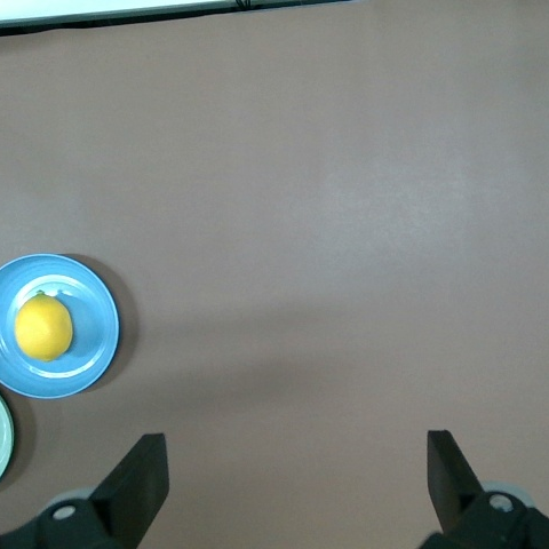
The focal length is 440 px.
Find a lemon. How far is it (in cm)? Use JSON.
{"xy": [44, 326], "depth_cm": 55.7}
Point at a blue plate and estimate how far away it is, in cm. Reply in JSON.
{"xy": [62, 277], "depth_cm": 60.4}
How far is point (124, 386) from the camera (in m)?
0.623
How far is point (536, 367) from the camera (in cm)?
62.1
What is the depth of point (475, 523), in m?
0.097
